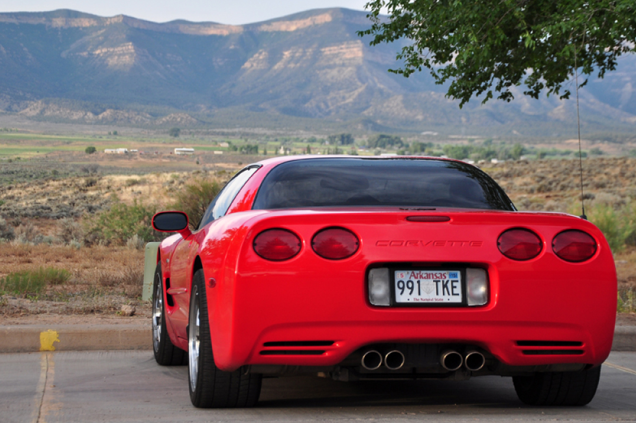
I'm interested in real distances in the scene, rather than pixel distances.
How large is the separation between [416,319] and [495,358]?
538 mm

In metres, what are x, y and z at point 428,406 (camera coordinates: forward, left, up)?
(5.11, -0.67, -1.18)

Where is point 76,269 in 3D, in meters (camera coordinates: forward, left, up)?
(13.64, 3.91, -0.93)

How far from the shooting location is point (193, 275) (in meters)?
5.21

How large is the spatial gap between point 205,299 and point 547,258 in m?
1.88

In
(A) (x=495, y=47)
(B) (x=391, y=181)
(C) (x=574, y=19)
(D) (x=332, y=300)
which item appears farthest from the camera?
(A) (x=495, y=47)

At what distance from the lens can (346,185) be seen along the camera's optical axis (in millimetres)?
5041

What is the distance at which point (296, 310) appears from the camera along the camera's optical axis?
4.21 metres

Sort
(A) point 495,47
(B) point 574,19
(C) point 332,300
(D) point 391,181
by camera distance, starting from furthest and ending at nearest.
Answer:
(A) point 495,47
(B) point 574,19
(D) point 391,181
(C) point 332,300

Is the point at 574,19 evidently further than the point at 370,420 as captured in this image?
Yes

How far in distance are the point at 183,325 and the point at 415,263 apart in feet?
6.30

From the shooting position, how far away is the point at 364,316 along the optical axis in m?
4.20

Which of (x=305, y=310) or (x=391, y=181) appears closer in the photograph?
(x=305, y=310)

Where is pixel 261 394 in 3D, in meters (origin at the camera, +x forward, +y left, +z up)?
(5.44, 0.36, -1.18)

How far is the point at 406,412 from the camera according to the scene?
4.86 metres

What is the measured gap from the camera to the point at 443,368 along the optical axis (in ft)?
14.4

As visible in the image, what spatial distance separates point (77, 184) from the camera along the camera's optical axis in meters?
42.7

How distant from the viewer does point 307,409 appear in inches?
195

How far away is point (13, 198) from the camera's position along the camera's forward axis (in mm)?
37821

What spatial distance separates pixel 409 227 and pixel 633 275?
13132 millimetres

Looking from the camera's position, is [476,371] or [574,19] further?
[574,19]

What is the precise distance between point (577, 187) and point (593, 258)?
34.9 metres

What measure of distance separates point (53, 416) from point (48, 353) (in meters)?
2.51
